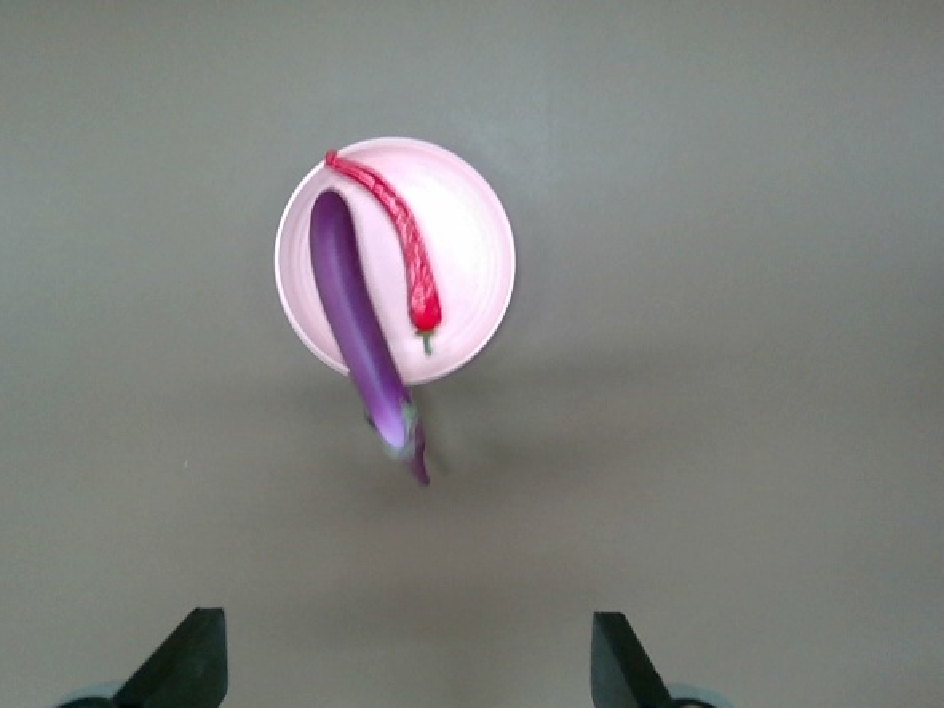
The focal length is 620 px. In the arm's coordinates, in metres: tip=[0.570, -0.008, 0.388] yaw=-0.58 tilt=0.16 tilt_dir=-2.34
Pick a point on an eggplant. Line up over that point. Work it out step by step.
Eggplant: pixel (341, 283)
Going straight down, the gripper lands at: (451, 356)
Gap right in the picture ≈ -0.083 m
Gap up in the picture ≈ 0.066 m
Picture right, in the arm's axes = (cos(yaw), sin(yaw)) = (cos(-0.58), sin(-0.58)) = (0.836, -0.548)
Picture up, in the arm's axes = (-sin(yaw), cos(yaw)) = (0.548, 0.836)
Move = gap right * picture right + gap up * picture up = -0.083 * (0.836, -0.548) + 0.066 * (0.548, 0.836) = (-0.033, 0.101) m
New position = tip + move = (0.570, -0.008) + (-0.033, 0.101) = (0.537, 0.093) m
Distance to move = sqrt((-0.033)^2 + 0.101^2) = 0.106 m
Lined up to begin with (within 0.02 m)? 0.106 >= 0.02, so no
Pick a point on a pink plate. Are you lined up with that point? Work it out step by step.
Pink plate: pixel (465, 224)
Going straight down, the gripper lands at: (451, 356)
Gap right in the picture ≈ 0.013 m
Gap up in the picture ≈ 0.109 m
Picture right, in the arm's axes = (cos(yaw), sin(yaw)) = (cos(-0.58), sin(-0.58)) = (0.836, -0.548)
Picture up, in the arm's axes = (-sin(yaw), cos(yaw)) = (0.548, 0.836)
Move = gap right * picture right + gap up * picture up = 0.013 * (0.836, -0.548) + 0.109 * (0.548, 0.836) = (0.071, 0.084) m
New position = tip + move = (0.570, -0.008) + (0.071, 0.084) = (0.641, 0.076) m
Distance to move = sqrt(0.071^2 + 0.084^2) = 0.110 m
Lined up (within 0.02 m)? 0.110 >= 0.02, so no
